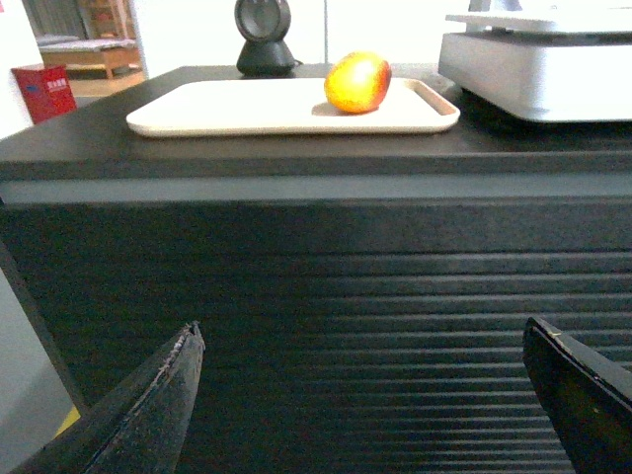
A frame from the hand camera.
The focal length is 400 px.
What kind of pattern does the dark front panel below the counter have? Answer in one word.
Ridged
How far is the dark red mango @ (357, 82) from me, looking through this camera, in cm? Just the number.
38.1
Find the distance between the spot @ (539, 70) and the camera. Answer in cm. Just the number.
30.0
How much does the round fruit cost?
I can't tell its price from the photo.
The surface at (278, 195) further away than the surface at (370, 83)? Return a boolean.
False
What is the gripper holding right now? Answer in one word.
Nothing
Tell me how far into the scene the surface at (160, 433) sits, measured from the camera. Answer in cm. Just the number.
8.0
